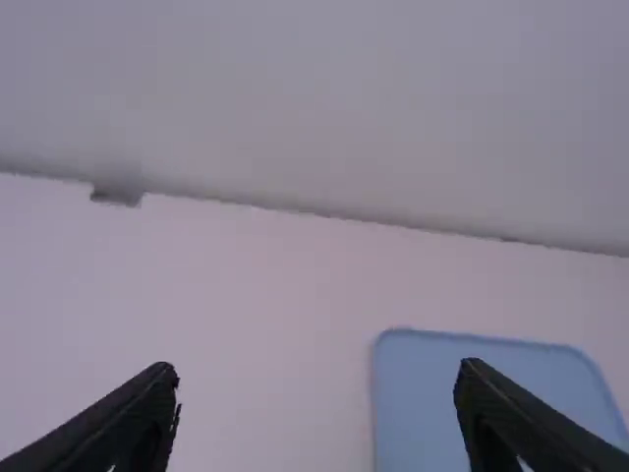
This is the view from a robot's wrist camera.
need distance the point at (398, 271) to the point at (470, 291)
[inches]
3.9 inches
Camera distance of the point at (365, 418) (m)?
0.387 metres
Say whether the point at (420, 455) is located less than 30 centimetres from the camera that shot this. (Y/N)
N
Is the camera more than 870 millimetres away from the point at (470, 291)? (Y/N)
N
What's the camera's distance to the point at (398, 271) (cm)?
51.6 centimetres
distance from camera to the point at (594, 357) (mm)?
472 millimetres
